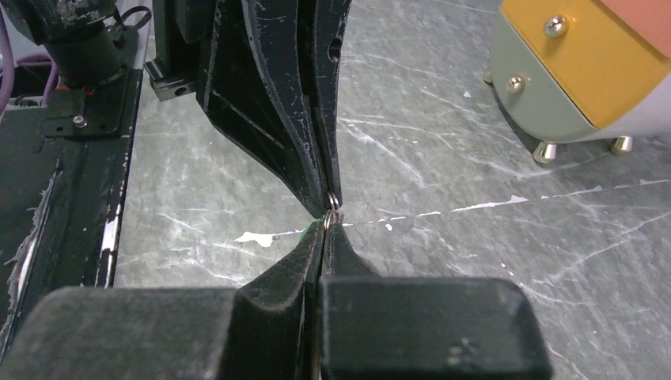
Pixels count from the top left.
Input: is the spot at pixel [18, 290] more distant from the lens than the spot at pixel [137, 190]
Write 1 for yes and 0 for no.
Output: 0
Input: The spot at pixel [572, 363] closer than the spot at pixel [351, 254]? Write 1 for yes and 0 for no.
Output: 0
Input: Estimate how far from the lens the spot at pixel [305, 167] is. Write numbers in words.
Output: sixteen centimetres
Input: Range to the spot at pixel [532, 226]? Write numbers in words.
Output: thirty-eight centimetres
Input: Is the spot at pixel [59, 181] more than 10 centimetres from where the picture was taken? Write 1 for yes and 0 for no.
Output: 1
